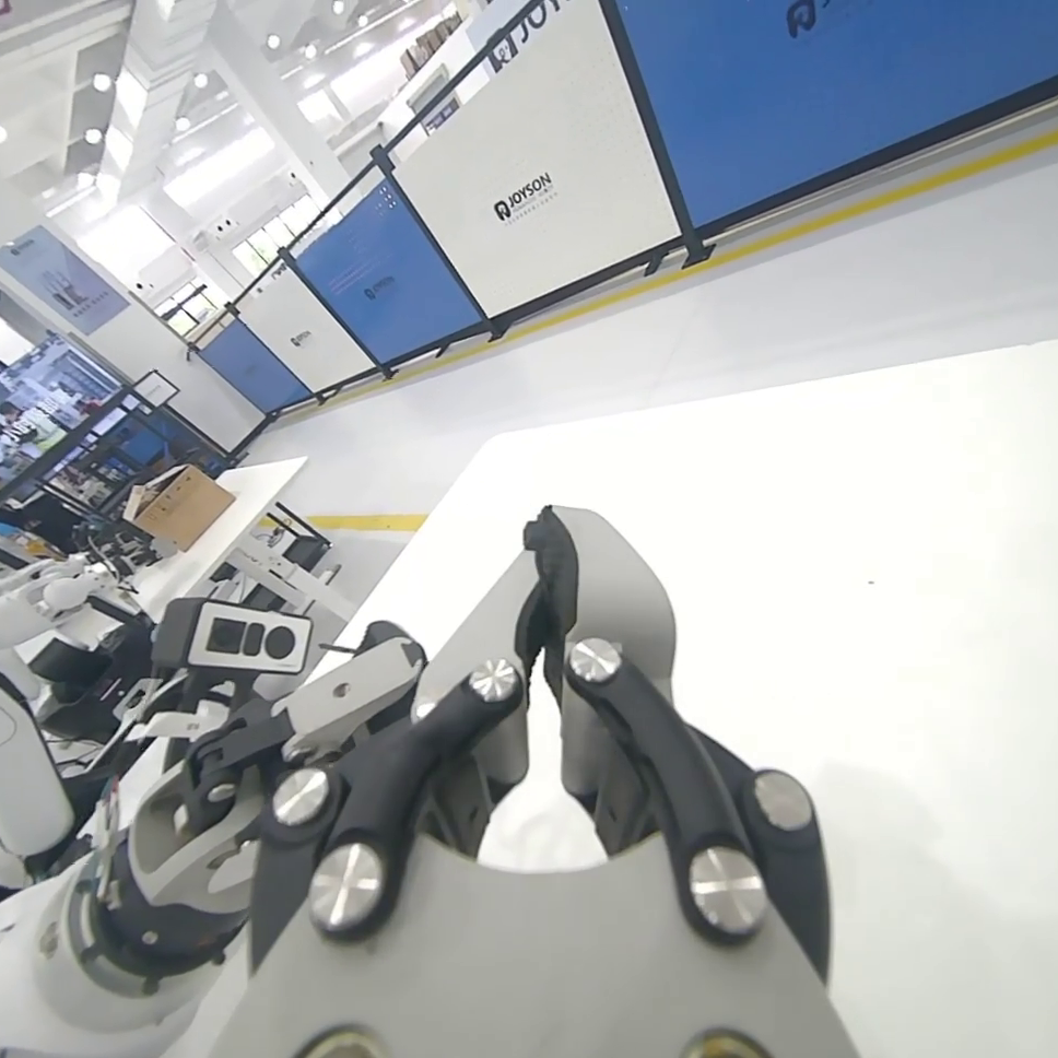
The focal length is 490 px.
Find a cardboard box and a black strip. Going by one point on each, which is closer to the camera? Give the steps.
Cardboard box: at (180, 503), depth ≈ 143.3 cm
Black strip: at (695, 246), depth ≈ 231.2 cm
Compare the depths: 143.3 < 231.2
Answer: cardboard box
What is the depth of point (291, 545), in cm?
245.7
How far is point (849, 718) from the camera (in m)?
0.276
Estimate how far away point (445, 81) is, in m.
2.226
